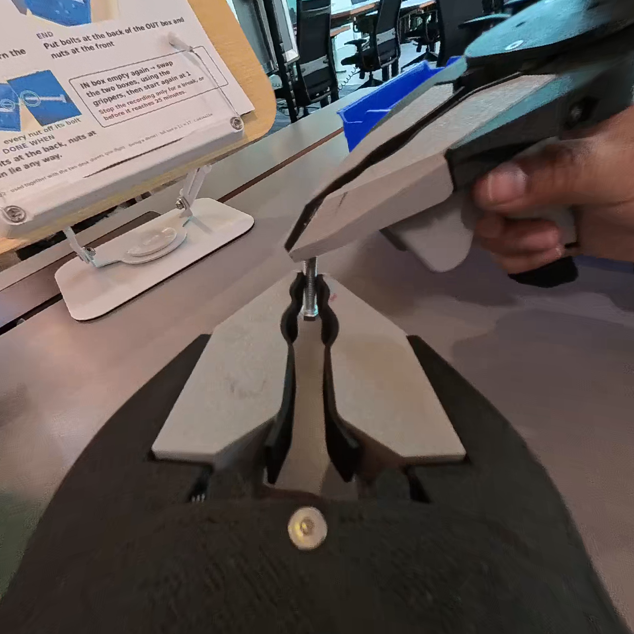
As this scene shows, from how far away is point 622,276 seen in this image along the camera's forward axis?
9.02 inches

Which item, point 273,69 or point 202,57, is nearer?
point 202,57

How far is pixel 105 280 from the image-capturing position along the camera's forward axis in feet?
1.182

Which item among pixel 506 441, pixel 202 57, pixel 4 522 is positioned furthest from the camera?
pixel 202 57

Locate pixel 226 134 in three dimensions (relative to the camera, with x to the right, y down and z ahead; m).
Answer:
(-0.083, -0.168, 0.287)

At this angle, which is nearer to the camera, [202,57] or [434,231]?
[434,231]

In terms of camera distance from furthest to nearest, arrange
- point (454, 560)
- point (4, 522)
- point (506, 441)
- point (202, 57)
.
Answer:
point (202, 57) > point (4, 522) > point (506, 441) > point (454, 560)

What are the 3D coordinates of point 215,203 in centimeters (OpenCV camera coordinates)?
(-15.0, -16.8, 46.3)

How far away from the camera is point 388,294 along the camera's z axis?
266mm

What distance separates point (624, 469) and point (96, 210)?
37.2 cm

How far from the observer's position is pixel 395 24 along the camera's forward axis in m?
3.229

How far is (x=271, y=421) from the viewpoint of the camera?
0.233ft

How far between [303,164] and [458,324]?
40.5 cm

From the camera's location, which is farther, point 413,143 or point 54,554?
point 413,143

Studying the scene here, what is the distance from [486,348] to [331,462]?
0.405 feet

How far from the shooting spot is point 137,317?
0.307 metres

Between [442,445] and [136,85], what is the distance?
34.7 centimetres

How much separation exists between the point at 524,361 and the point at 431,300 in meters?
0.076

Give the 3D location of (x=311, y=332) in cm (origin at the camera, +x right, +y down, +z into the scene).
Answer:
(-0.4, 1.2, 25.1)

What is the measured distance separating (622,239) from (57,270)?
555 mm

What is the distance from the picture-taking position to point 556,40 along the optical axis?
0.103 metres

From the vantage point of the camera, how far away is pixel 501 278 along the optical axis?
0.837ft

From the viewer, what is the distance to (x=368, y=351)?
0.296ft
